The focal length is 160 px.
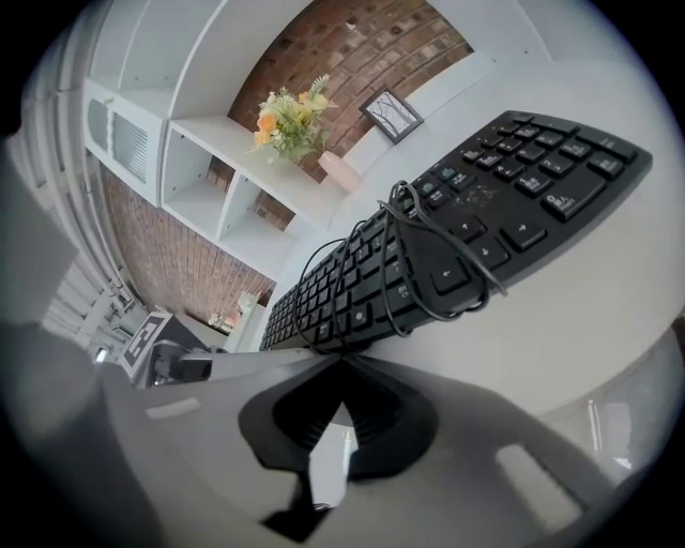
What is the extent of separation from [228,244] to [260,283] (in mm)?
640

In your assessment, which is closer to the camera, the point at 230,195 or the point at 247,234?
the point at 230,195

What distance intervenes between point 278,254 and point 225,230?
205 mm

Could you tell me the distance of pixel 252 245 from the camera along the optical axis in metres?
0.516

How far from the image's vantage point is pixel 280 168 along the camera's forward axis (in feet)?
1.234

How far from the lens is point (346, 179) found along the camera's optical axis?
383 mm

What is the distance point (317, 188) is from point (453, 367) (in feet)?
1.691

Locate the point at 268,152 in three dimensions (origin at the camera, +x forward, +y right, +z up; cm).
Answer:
(37.2, -21.6, 34.9)

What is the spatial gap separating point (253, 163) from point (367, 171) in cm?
30.6

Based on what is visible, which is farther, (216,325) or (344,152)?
(216,325)

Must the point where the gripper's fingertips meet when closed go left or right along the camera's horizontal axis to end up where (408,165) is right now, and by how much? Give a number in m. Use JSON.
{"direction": "right", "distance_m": 0.122}

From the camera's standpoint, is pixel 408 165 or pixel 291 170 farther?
pixel 291 170

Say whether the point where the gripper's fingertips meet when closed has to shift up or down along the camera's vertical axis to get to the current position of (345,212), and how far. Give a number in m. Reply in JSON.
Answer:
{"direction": "up", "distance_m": 0.198}

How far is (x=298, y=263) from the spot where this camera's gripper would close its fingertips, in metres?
0.359

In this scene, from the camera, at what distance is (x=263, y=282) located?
102.6 centimetres

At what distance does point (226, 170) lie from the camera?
0.526m

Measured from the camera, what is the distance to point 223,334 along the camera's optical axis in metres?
1.689

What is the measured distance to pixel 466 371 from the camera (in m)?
0.067

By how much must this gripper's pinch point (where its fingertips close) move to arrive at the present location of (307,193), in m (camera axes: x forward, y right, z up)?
(0.297, -0.091, 0.274)

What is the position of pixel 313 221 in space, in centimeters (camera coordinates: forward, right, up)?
(36.5, -7.3, 12.7)

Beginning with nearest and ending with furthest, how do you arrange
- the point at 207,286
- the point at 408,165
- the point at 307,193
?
the point at 408,165
the point at 307,193
the point at 207,286

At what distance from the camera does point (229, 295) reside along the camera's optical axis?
1.214 meters

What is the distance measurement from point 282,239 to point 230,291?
899 mm

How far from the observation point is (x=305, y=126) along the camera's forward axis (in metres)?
0.250

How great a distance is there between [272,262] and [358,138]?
52.0cm

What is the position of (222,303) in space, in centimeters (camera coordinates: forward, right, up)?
(132.8, -116.6, -26.8)

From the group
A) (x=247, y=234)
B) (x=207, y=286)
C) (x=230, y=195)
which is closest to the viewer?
(x=230, y=195)
